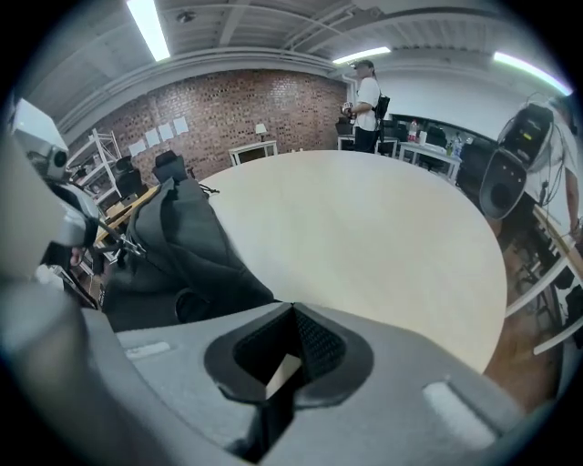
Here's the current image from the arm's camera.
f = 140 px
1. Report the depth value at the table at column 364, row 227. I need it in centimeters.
Approximately 20.7 cm.
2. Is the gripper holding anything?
No object is clearly held in the gripper.
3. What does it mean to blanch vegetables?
Boil briefly, then cool in ice water.
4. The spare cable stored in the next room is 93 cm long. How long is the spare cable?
The spare cable is 93 cm long.
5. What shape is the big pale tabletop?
Round.
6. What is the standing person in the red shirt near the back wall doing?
Their shirt is white, not red.
